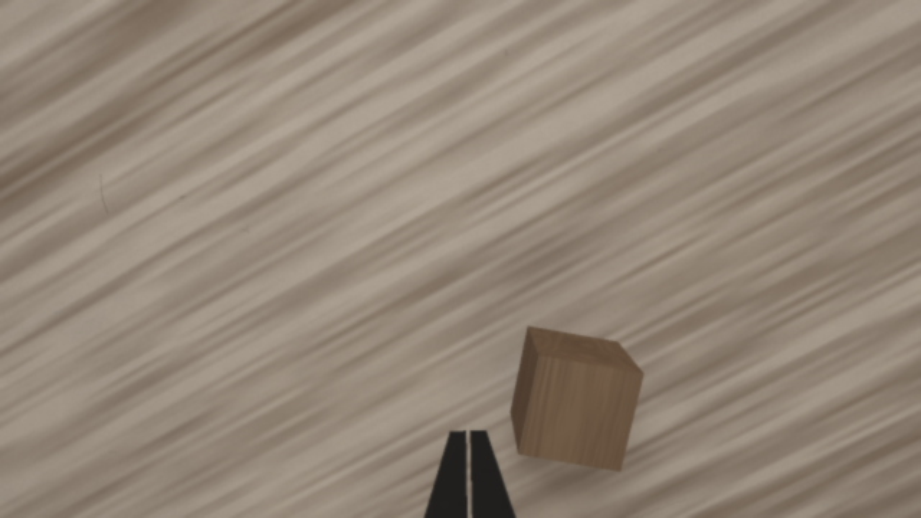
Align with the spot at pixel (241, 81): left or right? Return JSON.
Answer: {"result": "left"}
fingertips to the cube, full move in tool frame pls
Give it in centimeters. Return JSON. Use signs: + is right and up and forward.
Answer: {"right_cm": 3, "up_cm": 1, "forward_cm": 1}
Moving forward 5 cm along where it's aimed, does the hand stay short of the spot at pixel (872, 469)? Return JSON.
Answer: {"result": false}
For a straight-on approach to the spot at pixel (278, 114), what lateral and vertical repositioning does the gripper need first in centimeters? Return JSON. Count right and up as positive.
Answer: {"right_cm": -6, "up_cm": 9}
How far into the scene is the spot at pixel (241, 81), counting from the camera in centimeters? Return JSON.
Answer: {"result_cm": 19}
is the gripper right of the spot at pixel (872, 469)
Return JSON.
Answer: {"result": false}
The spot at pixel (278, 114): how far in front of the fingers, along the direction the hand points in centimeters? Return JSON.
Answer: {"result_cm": 4}
